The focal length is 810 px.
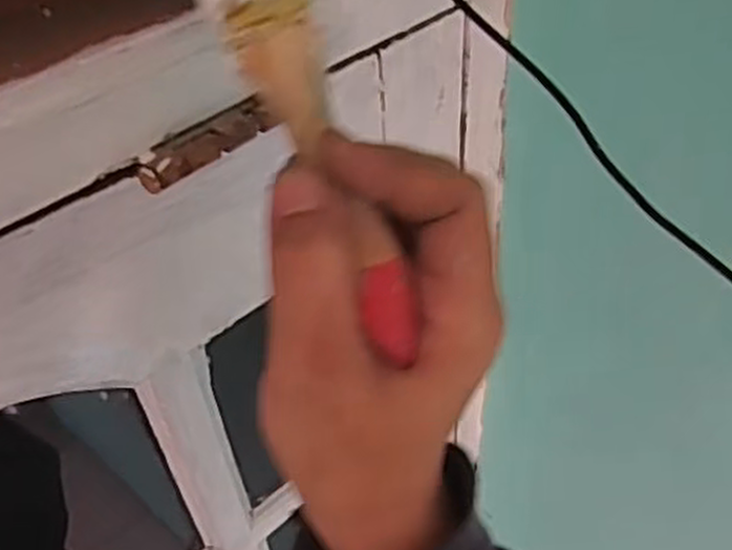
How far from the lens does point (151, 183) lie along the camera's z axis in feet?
1.040

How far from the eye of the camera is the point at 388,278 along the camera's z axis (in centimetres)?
22.8

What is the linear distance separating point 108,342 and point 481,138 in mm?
235

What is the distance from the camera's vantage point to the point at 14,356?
0.333m

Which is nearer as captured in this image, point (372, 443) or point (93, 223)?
point (372, 443)

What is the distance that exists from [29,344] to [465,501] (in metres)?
0.181

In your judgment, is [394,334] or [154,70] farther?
[154,70]

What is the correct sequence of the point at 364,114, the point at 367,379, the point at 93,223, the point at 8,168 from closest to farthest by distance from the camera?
the point at 367,379, the point at 8,168, the point at 93,223, the point at 364,114

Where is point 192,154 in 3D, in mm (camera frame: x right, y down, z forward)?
(-63, -45, 323)

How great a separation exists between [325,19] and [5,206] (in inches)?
5.68

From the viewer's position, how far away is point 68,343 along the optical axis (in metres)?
0.350

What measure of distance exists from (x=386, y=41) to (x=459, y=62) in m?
0.060

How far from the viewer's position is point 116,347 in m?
0.368

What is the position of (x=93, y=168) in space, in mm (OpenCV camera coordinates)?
(-96, -38, 314)

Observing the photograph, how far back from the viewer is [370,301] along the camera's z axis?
0.747 ft

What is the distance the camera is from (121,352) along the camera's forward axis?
0.370m

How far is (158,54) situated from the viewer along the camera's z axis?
0.314 meters

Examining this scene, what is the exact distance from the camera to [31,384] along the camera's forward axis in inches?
13.62

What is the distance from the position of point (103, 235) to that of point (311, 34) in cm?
13.1

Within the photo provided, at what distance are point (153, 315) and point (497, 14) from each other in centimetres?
22.7

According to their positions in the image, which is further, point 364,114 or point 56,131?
point 364,114

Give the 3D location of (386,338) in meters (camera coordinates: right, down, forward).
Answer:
(0.006, 0.018, 0.227)

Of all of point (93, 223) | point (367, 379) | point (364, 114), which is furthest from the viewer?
point (364, 114)
